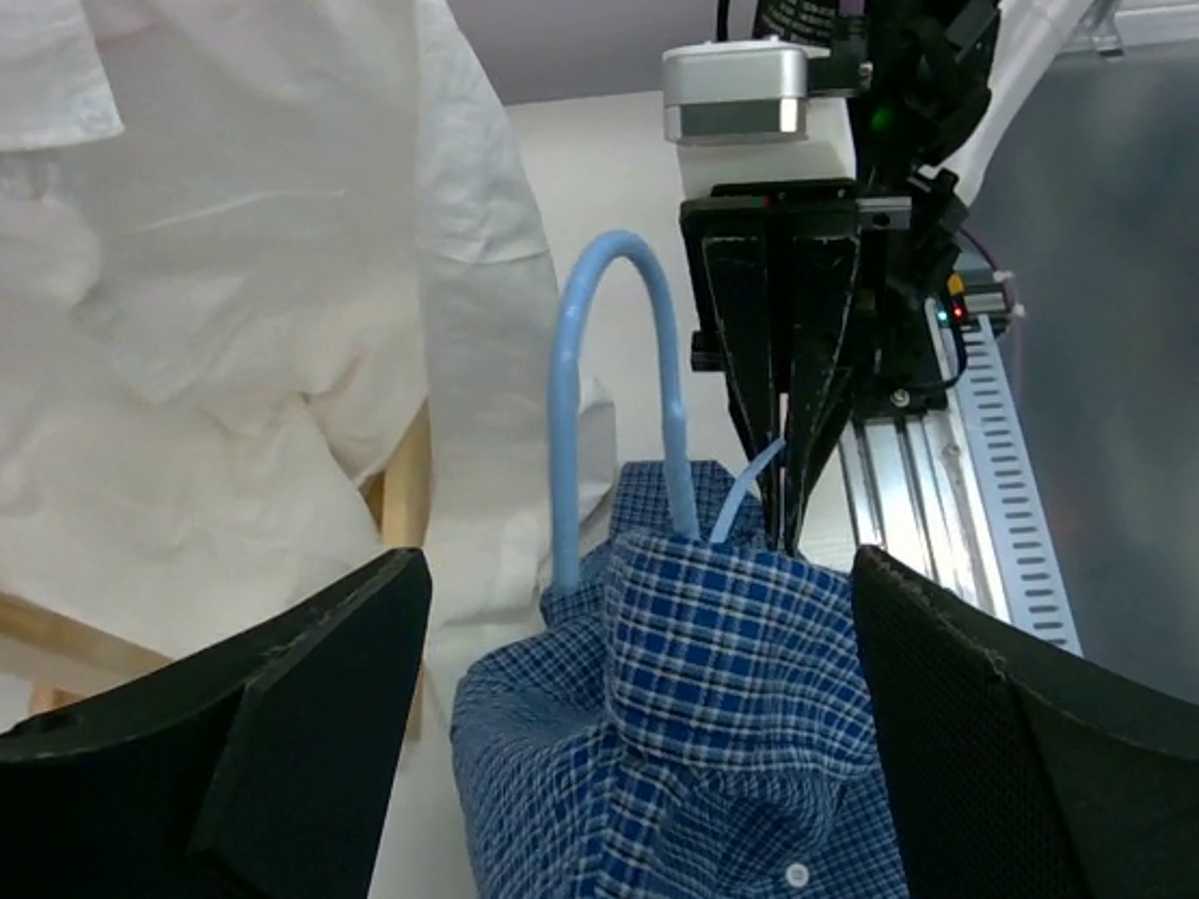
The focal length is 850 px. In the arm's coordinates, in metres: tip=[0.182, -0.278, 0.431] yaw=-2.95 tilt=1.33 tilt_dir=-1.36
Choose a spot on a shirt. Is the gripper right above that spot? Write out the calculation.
Shirt: pixel (724, 766)
Spot straight below the gripper: (647, 624)
Error right in the picture ≈ 0.015 m
Error up in the picture ≈ -0.027 m
Picture right, in the arm's axes = (cos(yaw), sin(yaw)) = (cos(-2.95), sin(-2.95)) = (-0.982, -0.190)
Picture up, in the arm's axes = (-sin(yaw), cos(yaw)) = (0.190, -0.982)
Move = error right × picture right + error up × picture up = 0.015 × (-0.982, -0.190) + (-0.027) × (0.190, -0.982) = (-0.020, 0.024) m
New position = tip + move = (0.182, -0.278) + (-0.020, 0.024) = (0.162, -0.254) m
Distance to move = √((-0.020)² + 0.024²) = 0.031 m
Lined up (within 0.02 m)? 0.031 ≥ 0.02, so no
